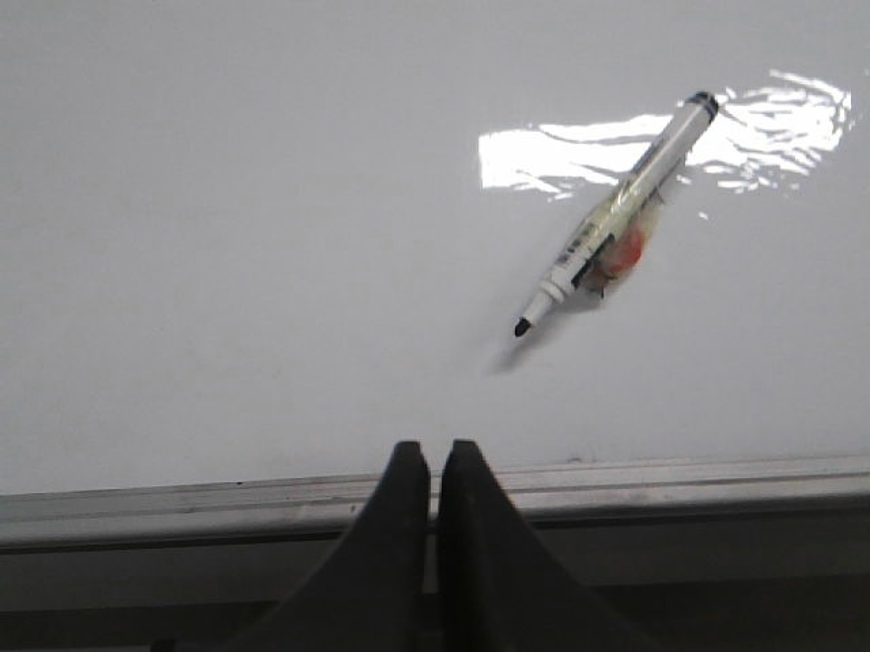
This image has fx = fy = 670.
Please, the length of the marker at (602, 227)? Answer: I'd put the marker at (602, 227) at 5.3 inches.
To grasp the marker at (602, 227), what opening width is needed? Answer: Looks like 0.6 inches.
